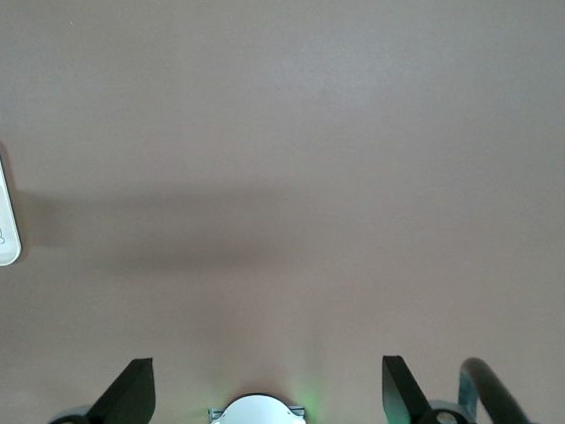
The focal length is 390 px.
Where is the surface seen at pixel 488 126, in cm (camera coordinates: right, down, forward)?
(33.6, -13.9, 62.3)

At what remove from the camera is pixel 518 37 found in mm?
591

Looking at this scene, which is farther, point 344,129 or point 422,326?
point 422,326

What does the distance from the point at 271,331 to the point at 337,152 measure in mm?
342

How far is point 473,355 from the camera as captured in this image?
72.2 centimetres

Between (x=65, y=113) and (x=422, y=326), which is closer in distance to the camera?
(x=65, y=113)

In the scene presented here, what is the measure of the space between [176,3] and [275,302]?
506 millimetres

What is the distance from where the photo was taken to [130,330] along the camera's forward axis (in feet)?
2.324

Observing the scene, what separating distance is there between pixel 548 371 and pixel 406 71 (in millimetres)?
638

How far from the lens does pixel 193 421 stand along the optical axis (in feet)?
2.480

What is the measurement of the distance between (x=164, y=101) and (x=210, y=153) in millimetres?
106

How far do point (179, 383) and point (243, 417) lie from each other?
5.50 inches

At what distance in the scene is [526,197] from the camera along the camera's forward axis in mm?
650

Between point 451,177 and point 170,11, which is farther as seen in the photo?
point 451,177

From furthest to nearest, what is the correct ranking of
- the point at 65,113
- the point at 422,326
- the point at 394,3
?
1. the point at 422,326
2. the point at 65,113
3. the point at 394,3

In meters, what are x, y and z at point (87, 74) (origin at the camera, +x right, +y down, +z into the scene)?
(-0.300, -0.211, 0.608)

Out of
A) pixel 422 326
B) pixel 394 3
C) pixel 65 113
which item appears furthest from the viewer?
pixel 422 326

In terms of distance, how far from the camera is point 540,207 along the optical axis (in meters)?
0.654

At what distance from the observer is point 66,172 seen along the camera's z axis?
2.107 ft

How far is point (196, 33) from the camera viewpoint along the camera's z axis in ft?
1.947

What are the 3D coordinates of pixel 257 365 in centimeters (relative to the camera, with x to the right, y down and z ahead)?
(-4.6, 29.0, 72.6)

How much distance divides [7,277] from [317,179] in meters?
0.566

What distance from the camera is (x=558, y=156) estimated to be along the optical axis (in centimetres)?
63.4
